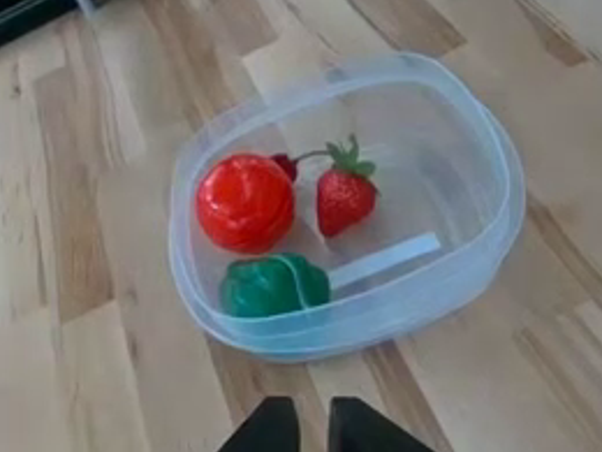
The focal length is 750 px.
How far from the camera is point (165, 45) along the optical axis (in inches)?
23.77

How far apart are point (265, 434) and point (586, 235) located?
12.28 inches

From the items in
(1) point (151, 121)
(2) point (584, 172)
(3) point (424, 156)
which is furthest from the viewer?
(1) point (151, 121)

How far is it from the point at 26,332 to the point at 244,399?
0.157 metres

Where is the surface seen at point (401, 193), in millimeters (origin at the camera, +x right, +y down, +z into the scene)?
(54, -17, 419)

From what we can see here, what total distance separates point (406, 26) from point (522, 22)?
0.246ft

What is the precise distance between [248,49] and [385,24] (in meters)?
0.101

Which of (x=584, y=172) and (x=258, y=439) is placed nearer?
(x=258, y=439)

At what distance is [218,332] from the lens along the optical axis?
14.67 inches

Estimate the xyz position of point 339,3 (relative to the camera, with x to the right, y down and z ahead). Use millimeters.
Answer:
(26, -160, 567)

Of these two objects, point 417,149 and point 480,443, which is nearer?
point 480,443

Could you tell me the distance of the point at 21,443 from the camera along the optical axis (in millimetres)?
380

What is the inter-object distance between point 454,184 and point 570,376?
0.425 ft

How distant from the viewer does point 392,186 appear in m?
0.425

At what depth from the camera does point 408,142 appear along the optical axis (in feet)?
1.456

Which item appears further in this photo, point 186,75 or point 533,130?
point 186,75

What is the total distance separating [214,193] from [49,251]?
0.141m

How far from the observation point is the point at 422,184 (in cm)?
41.9

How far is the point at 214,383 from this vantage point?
0.372 metres

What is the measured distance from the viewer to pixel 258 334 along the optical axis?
346mm

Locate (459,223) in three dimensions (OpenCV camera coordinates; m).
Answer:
(0.080, 0.000, 0.393)

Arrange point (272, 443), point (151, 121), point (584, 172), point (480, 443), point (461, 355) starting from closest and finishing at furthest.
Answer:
point (272, 443)
point (480, 443)
point (461, 355)
point (584, 172)
point (151, 121)

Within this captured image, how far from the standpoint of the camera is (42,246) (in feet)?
1.585
